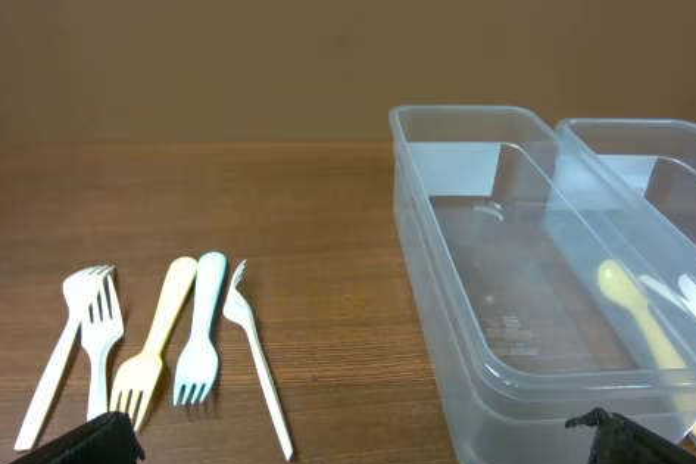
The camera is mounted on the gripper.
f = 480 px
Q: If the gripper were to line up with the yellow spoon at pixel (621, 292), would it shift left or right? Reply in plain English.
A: The yellow spoon at pixel (621, 292) is positioned to the gripper's right.
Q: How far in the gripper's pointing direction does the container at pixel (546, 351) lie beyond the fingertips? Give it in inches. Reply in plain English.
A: The gripper's remaining advance to be level with the container at pixel (546, 351) is 7.9 inches.
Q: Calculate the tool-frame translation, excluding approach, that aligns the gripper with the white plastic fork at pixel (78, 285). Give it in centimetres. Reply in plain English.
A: To line the gripper up with the white plastic fork at pixel (78, 285) in its own frame, it should move 21.1 centimetres left and 9.4 centimetres down.
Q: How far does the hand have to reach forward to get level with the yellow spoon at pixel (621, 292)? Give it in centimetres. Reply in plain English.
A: The remaining forward travel before the fingers are even with the yellow spoon at pixel (621, 292) is 21.6 centimetres.
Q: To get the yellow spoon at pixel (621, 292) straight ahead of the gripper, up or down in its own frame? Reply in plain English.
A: To aim directly at the yellow spoon at pixel (621, 292), the end effector must shift, in its own frame, down.
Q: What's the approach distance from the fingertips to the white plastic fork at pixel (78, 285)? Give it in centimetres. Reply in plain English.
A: In the pointing direction, the distance still to close between the jaws and the white plastic fork at pixel (78, 285) is 23.6 centimetres.
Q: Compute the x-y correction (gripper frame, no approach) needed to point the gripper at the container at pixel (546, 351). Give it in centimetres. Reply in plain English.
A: To center the container at pixel (546, 351) on the tool axis, the gripper moves 12.5 centimetres right and 12.6 centimetres down.
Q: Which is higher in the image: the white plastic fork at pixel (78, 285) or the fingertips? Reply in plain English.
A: In the image, the white plastic fork at pixel (78, 285) appears higher than the fingertips.
